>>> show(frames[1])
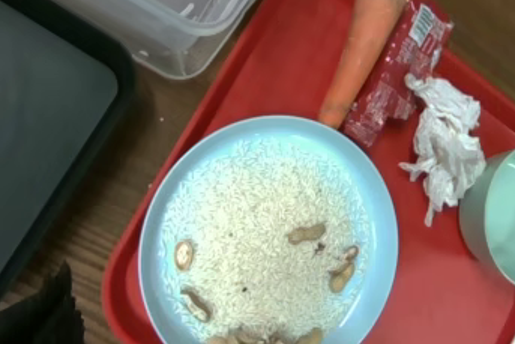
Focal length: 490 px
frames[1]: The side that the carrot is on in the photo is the right.
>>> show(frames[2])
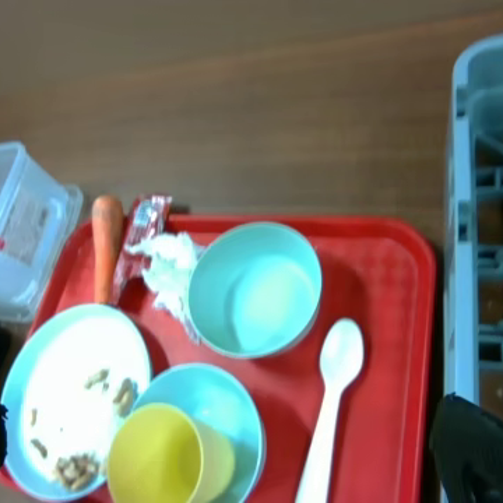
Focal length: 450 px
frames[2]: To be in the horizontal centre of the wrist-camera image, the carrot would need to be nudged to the right.
